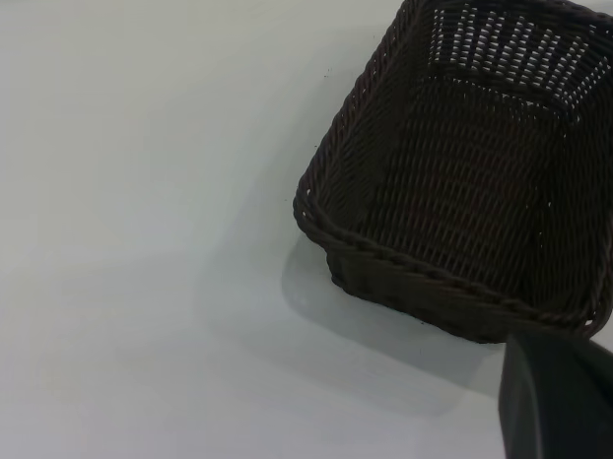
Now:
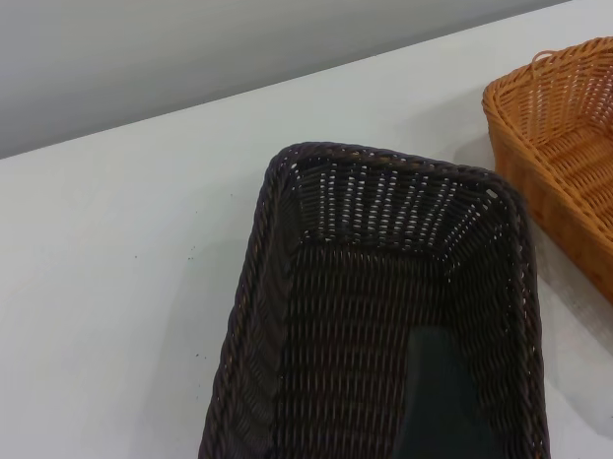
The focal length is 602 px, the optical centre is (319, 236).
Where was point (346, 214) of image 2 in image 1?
[479, 53]
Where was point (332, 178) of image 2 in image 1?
[474, 10]
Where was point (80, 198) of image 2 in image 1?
[244, 13]
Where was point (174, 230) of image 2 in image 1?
[317, 52]
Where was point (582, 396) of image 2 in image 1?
out of view
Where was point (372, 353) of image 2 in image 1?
[474, 172]
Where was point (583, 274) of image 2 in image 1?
out of view
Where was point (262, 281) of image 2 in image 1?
[392, 62]
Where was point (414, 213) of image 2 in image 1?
[545, 61]
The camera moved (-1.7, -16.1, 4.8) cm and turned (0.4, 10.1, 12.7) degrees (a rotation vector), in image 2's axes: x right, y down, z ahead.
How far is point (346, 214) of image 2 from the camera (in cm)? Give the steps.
In image 1: (479, 53)
Lens distortion: small
With the camera's turn undone = (479, 53) rotated by (-0.4, -10.1, -12.7) degrees = (328, 44)
Disparity in y = 44 - 214 = -170 px
Pixels from centre = 44 - 236 = -192 px
Depth = (focal length * move down - pixels from centre * move ahead) / disparity = (602 * (-16.1) - (-192) * 4.8) / (-170) = (-9692.2 - (-921.6)) / (-170) = -8770.6 / (-170) = 51.6 cm
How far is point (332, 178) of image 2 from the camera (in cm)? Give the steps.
In image 1: (474, 10)
Lens distortion: small
With the camera's turn undone = (474, 10) rotated by (-0.4, -10.1, -12.7) degrees = (314, 3)
Disparity in y = 3 - 178 = -175 px
Pixels from centre = 3 - 236 = -233 px
Depth = (focal length * move down - pixels from centre * move ahead) / disparity = (602 * (-16.1) - (-233) * 4.8) / (-175) = (-9692.2 - (-1118.4)) / (-175) = -8573.8 / (-175) = 49.0 cm
